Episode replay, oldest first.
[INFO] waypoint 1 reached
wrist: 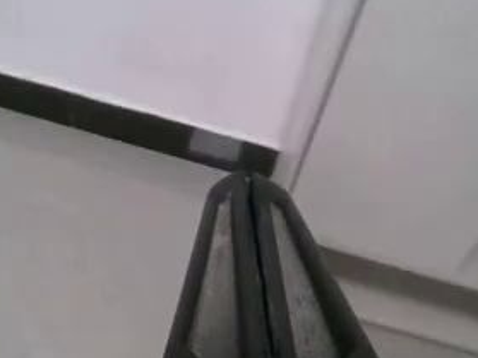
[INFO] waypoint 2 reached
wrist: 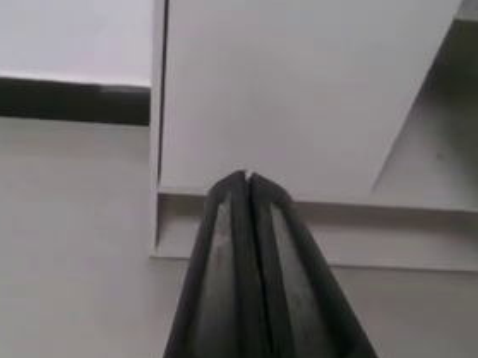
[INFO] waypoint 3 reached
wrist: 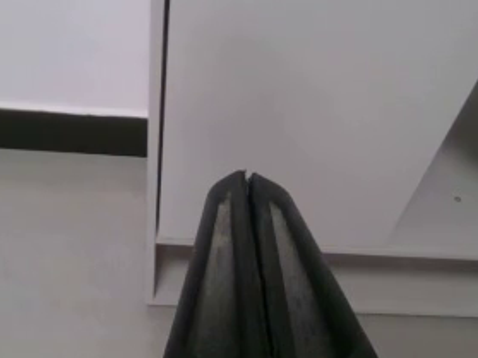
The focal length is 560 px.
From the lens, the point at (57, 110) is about 827 mm away.
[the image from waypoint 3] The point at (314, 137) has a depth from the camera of 525 mm.
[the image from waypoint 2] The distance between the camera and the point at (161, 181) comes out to 666 mm.
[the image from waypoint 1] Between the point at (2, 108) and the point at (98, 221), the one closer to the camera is the point at (98, 221).
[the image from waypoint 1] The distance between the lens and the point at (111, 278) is 867 mm.
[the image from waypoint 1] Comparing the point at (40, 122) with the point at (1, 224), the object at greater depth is the point at (40, 122).
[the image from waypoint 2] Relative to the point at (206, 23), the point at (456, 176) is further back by 244 mm.
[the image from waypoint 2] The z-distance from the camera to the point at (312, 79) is 580 mm.
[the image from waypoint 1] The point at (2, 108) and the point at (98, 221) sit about 346 mm from each other.
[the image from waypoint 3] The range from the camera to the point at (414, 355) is 743 mm.
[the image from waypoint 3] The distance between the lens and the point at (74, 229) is 786 mm.
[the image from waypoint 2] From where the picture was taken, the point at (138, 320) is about 716 mm away.
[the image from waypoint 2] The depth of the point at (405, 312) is 796 mm.
